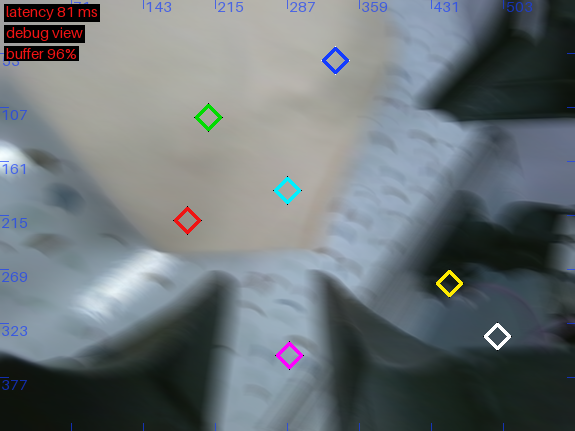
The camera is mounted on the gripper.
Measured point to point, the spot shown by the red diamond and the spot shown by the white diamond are 69.6 cm apart.
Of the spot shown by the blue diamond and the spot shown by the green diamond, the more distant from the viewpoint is the spot shown by the blue diamond.
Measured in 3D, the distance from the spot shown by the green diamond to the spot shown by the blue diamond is 13.6 cm.
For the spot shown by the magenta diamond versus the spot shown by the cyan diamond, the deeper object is the spot shown by the magenta diamond.
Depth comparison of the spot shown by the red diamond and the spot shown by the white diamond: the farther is the spot shown by the white diamond.
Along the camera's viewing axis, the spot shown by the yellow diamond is 52.9 cm out.
